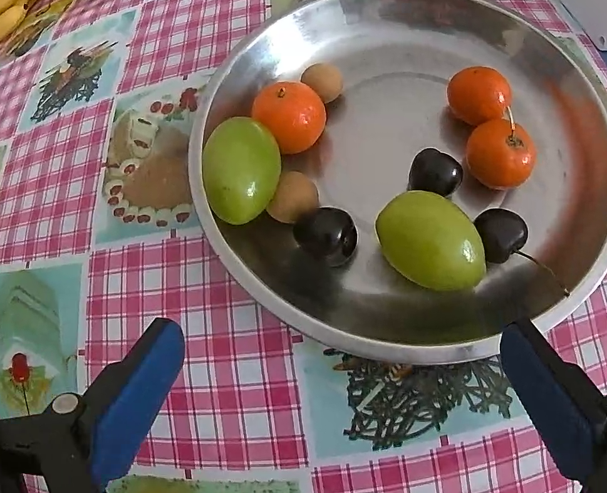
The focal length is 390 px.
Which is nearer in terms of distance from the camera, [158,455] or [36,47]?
[158,455]

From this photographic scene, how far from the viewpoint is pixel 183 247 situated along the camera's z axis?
0.20m

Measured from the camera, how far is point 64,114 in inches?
10.26

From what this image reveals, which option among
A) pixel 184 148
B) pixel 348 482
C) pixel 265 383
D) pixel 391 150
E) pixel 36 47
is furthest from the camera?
pixel 36 47

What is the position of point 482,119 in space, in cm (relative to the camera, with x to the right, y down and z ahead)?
(9.5, -6.7, 18.2)

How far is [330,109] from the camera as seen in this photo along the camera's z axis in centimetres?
22.0

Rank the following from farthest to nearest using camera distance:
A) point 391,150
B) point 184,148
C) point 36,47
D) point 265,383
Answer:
point 36,47 → point 184,148 → point 391,150 → point 265,383

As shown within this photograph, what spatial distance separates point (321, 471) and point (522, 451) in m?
0.09

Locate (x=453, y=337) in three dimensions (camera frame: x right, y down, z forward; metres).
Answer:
(0.059, 0.037, 0.142)

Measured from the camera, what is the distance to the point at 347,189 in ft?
0.66

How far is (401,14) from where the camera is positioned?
0.717 ft

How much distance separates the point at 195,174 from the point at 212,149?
0.074ft

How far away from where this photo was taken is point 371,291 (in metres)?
0.18

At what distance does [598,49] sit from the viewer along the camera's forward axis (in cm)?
20.9

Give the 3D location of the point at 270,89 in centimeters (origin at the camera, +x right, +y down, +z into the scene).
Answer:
(-1.8, -8.2, 19.0)

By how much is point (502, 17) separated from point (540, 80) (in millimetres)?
49

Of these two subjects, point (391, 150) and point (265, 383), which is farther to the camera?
point (391, 150)

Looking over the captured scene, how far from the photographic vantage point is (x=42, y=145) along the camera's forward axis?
25.5 cm

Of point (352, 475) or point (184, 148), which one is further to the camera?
point (184, 148)

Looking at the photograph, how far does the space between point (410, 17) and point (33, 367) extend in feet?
1.11

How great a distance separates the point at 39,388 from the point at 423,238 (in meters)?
0.24

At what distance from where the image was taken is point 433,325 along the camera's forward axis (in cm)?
15.8

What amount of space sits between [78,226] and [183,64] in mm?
139
